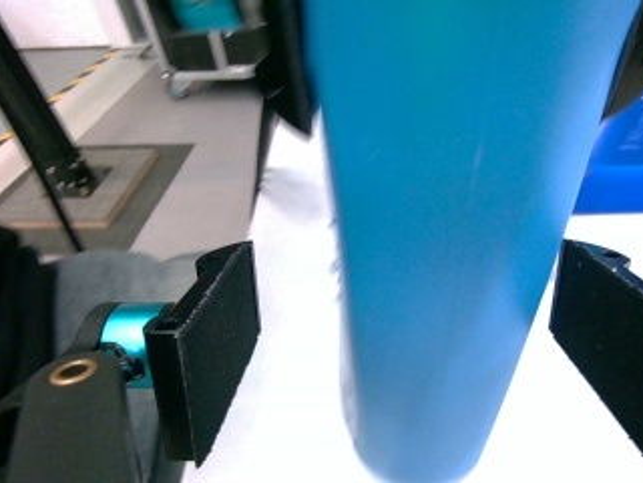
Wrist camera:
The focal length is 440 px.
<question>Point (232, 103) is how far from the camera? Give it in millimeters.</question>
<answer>2256mm, roughly.</answer>
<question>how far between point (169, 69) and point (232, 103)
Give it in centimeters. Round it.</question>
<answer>Around 48cm.</answer>
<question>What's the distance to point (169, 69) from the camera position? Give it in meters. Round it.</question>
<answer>I'd say 2.45m.</answer>
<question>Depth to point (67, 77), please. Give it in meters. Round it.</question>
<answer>2.77m or so.</answer>
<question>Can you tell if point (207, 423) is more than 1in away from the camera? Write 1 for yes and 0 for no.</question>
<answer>1</answer>
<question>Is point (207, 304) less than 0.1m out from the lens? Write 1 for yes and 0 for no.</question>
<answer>1</answer>
